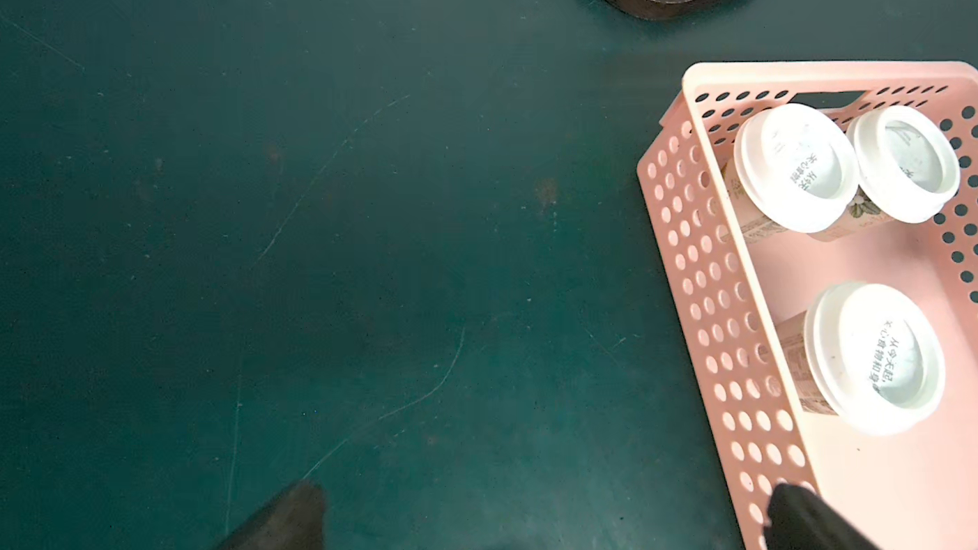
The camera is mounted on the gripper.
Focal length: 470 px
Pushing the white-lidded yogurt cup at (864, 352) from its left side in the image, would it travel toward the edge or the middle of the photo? The edge.
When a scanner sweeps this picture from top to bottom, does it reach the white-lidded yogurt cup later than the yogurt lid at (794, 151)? Yes.
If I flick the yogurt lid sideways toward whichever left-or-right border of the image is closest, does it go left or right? Right.
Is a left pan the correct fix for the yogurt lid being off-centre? No.
